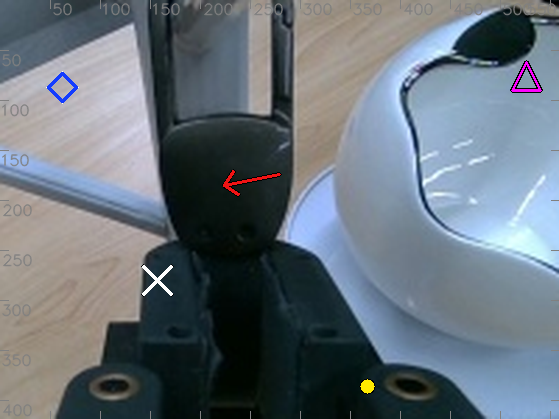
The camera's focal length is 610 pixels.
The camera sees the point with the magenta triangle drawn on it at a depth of 286 millimetres.
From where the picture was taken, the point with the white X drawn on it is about 95 millimetres away.
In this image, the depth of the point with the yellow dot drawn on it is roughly 74 millimetres.
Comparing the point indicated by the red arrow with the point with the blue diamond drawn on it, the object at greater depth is the point with the blue diamond drawn on it.
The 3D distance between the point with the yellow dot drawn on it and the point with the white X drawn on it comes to 37 millimetres.
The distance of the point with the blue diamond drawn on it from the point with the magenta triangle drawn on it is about 281 millimetres.
